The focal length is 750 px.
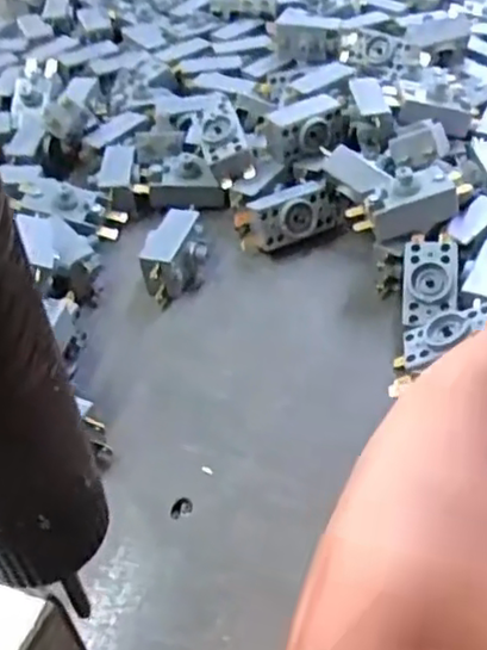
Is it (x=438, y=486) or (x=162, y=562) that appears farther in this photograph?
(x=162, y=562)

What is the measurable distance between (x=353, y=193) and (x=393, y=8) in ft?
0.88

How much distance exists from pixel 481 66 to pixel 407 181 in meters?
0.20

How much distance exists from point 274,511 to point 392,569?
15.6cm

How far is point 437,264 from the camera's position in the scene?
1.235 ft

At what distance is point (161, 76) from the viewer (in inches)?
21.86

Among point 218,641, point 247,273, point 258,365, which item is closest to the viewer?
point 218,641

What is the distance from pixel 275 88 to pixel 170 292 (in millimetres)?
198

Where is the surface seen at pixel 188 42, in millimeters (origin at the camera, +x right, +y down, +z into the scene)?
(-43, -225, 597)

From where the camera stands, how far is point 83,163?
0.51m

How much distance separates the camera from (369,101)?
462 millimetres

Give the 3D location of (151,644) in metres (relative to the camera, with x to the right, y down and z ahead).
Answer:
(-0.033, 0.119, 0.292)

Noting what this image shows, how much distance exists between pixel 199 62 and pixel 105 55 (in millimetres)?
77

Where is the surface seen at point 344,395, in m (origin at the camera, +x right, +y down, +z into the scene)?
(0.050, 0.034, 0.368)

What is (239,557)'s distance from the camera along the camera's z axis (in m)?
0.31

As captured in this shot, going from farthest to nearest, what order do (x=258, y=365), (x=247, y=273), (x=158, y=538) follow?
(x=247, y=273) → (x=258, y=365) → (x=158, y=538)

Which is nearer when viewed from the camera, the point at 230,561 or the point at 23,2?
the point at 230,561

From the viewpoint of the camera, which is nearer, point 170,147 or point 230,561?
point 230,561

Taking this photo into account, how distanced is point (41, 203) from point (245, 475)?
218mm

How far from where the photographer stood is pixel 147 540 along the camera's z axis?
0.32 metres

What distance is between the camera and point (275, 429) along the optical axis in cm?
35.8

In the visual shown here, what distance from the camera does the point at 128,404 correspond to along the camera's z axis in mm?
373

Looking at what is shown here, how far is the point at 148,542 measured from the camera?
0.32 m
